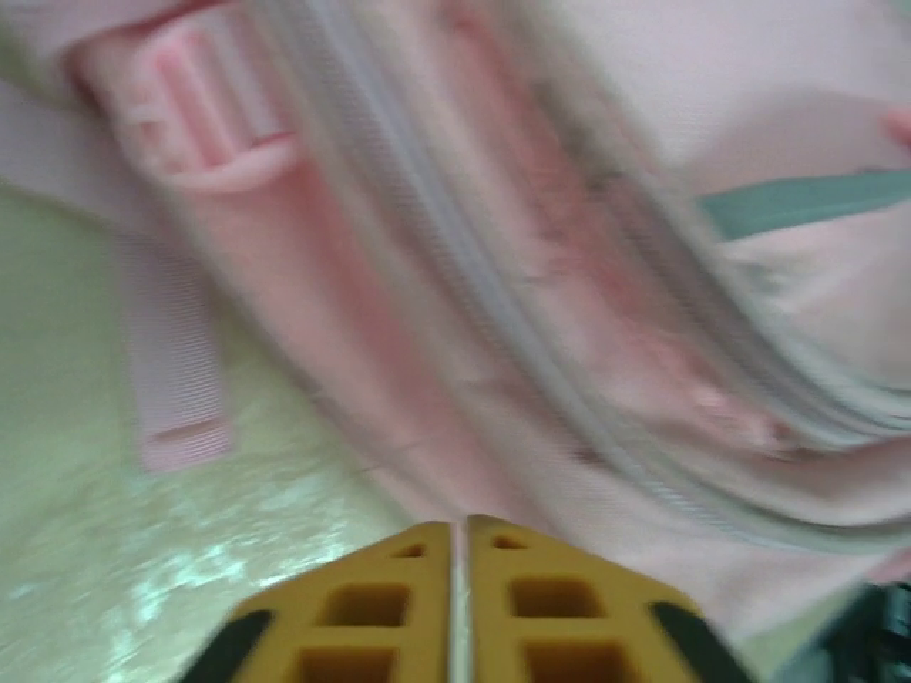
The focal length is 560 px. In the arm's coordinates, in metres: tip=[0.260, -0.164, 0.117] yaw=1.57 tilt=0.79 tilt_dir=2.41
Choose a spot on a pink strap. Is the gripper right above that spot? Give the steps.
Pink strap: at (172, 347)
Where the gripper would land: (274, 468)
Gap right in the picture ≈ -0.032 m
Gap up in the picture ≈ 0.038 m
Picture right, in the arm's axes = (cos(yaw), sin(yaw)) = (cos(1.57), sin(1.57)) = (0.001, 1.000)
Picture up, in the arm's axes = (-sin(yaw), cos(yaw)) = (-1.000, 0.001)
Move = gap right × picture right + gap up × picture up = -0.032 × (0.001, 1.000) + 0.038 × (-1.000, 0.001) = (-0.038, -0.032) m
Target = tip + move = (0.260, -0.164) + (-0.038, -0.032) = (0.222, -0.196) m
Distance to move = √((-0.038)² + (-0.032)²) = 0.050 m
Lined up (within 0.02 m)? 0.050 ≥ 0.02, so no
